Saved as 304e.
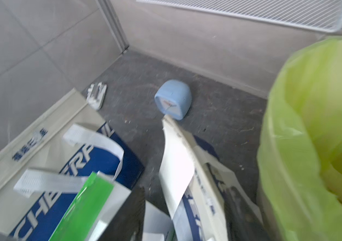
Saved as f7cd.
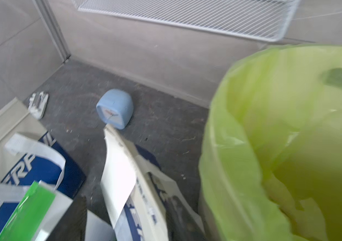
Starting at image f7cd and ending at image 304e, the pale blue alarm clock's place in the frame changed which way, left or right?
Right
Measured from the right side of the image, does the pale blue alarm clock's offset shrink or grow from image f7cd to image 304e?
Shrink
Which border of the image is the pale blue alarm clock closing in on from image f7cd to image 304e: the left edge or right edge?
Right edge
